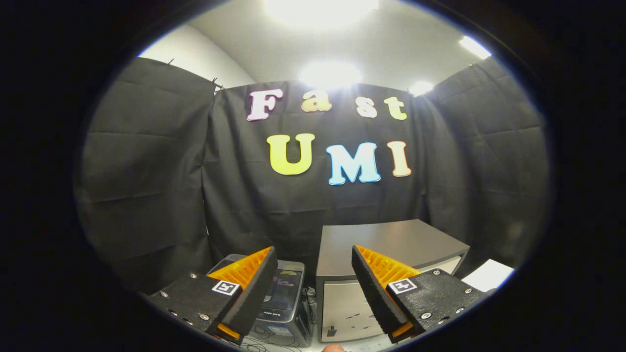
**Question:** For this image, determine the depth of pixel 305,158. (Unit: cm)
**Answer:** 104.8 centimeters

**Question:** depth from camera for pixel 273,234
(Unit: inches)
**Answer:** 38.4 inches

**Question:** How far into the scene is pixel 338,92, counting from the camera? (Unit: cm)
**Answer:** 109.2 centimeters

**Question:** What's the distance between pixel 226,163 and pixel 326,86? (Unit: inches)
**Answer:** 40.9 inches

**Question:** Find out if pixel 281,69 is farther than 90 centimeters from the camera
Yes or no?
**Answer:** yes

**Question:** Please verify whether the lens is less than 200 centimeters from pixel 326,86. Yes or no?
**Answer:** yes

